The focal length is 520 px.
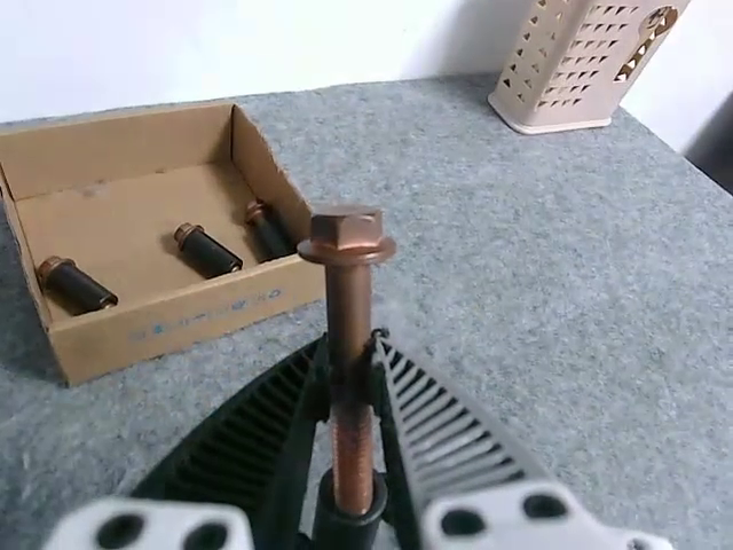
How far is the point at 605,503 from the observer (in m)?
0.293

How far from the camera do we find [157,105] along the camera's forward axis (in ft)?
1.441

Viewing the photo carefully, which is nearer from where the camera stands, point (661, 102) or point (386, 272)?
point (386, 272)

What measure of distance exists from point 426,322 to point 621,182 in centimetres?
30.4

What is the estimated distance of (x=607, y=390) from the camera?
1.134ft

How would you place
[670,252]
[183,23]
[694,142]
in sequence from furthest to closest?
[694,142]
[670,252]
[183,23]

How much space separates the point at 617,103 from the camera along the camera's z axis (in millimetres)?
570

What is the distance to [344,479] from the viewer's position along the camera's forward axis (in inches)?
5.14

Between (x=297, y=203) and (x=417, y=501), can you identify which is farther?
(x=297, y=203)

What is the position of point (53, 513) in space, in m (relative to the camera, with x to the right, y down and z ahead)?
(-0.139, 0.106, 0.228)

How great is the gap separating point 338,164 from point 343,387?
0.339 metres

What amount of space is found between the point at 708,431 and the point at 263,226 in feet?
1.074

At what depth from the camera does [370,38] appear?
0.499m

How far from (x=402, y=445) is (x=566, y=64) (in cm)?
48.5

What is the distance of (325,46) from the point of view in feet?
1.576

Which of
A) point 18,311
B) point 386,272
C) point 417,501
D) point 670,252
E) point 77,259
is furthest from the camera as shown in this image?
point 670,252

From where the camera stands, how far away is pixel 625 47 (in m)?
0.502

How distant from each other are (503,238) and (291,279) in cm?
19.8

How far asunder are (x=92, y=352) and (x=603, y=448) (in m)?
0.292

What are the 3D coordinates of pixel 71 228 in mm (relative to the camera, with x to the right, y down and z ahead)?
(-188, -29, 332)

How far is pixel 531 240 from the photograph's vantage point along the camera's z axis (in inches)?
16.90

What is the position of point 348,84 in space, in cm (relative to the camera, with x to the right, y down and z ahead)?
(-1.8, -19.2, 52.5)

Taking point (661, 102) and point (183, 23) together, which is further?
point (661, 102)
